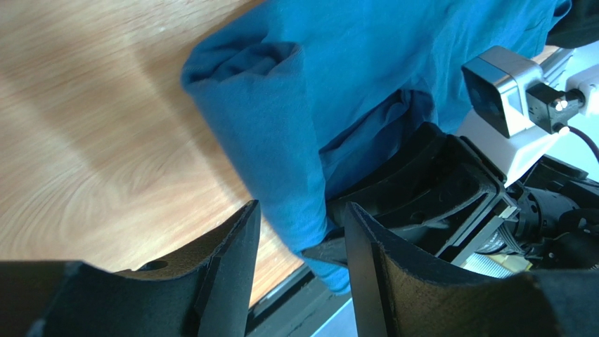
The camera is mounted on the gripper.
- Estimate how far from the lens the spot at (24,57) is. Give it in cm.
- Close to 10.1 centimetres.
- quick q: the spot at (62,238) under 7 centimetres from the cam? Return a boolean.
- false
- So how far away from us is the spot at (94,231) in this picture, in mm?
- 146 millimetres.
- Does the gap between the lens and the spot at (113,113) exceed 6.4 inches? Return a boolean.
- false
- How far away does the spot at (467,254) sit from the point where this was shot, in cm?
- It's roughly 19.8 centimetres from the lens.
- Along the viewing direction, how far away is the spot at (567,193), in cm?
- Depth: 25.5 centimetres.
